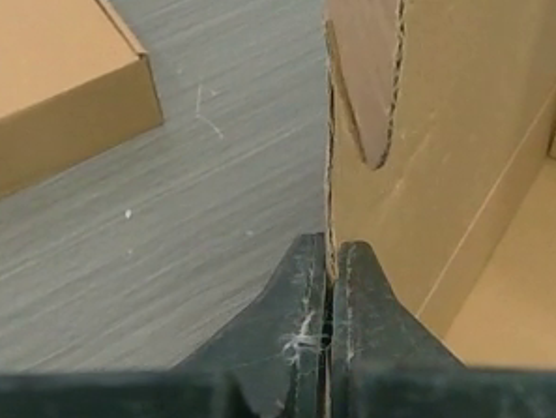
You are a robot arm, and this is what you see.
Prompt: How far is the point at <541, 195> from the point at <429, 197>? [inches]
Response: 8.5 inches.

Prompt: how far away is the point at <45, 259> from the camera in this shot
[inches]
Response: 17.0 inches.

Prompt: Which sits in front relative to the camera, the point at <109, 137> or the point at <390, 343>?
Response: The point at <390, 343>.

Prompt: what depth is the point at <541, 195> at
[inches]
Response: 16.7 inches.

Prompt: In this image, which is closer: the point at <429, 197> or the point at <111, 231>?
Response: The point at <429, 197>.

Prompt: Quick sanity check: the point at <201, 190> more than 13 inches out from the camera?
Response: Yes.

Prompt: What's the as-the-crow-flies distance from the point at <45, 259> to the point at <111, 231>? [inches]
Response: 1.5 inches.

